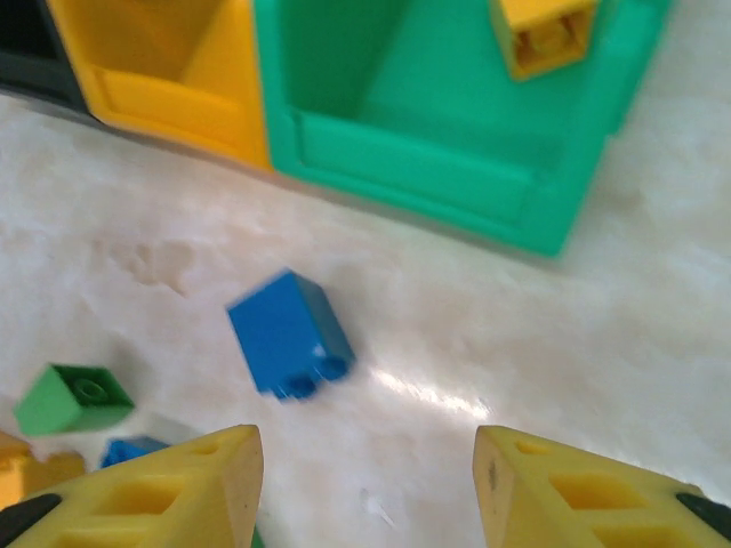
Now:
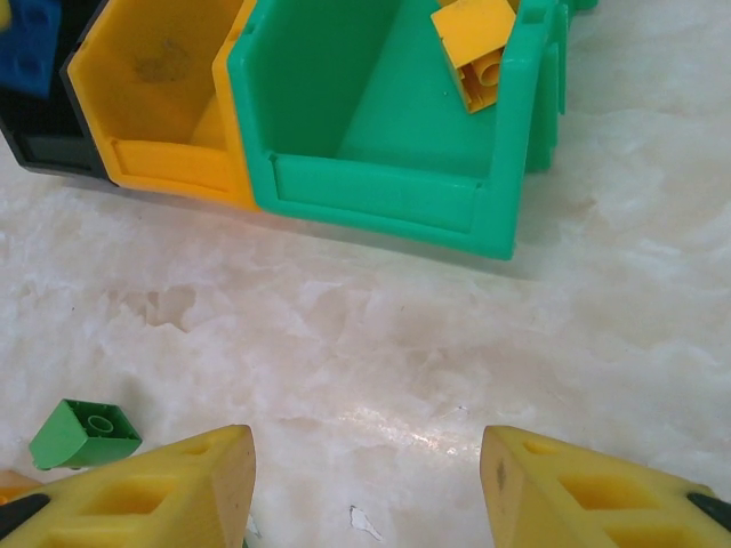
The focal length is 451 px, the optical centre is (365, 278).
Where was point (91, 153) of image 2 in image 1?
[68, 80]
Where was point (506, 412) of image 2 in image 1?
[531, 411]
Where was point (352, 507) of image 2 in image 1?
[365, 492]
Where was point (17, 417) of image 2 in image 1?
out of view
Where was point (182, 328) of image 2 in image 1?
[178, 290]
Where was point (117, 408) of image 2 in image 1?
[107, 371]
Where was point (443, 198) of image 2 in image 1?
[495, 187]
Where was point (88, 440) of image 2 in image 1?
[79, 408]
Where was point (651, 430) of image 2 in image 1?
[678, 443]
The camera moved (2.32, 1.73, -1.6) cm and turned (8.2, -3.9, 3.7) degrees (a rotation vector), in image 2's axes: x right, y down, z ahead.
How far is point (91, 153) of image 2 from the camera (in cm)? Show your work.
Same point in image 1: (68, 80)
Lens distortion: small
Without the rotation = (68, 80) rotated by (-8.2, 3.9, -3.7) degrees = (113, 176)
Shift in y = 176 - 153 = 23 px
Pixels from centre = 176 - 278 = -102 px
Depth = (focal length * move down - pixels from centre * move ahead) / shift = (451 * 1.73 - (-102) * (-1.6)) / 23 = (780.23 - 163.2) / 23 = 617.03 / 23 = 26.8 cm
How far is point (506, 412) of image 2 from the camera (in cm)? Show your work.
Same point in image 1: (531, 411)
Lens distortion: small
Without the rotation = (531, 411) rotated by (-8.2, 3.9, -3.7) degrees = (588, 477)
Shift in x = 588 - 506 = 82 px
Pixels from centre = 588 - 365 = 223 px
Depth = (focal length * move right - pixels from centre * move ahead) / shift = (451 * 2.32 - 223 * (-1.6)) / 82 = (1046.32 - (-356.8)) / 82 = 1403.12 / 82 = 17.1 cm
